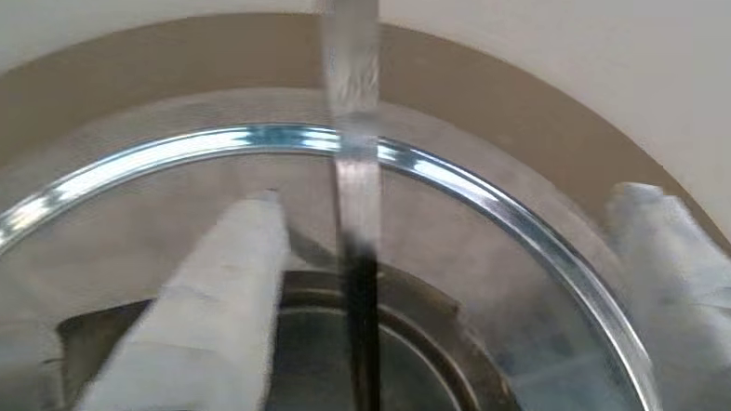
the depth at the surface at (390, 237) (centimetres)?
~18.2 centimetres

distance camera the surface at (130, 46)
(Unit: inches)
~7.7 inches

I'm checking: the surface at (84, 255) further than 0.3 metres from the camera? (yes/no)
no

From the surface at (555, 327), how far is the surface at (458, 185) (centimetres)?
~5.2 centimetres

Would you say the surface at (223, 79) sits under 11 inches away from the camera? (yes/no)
yes

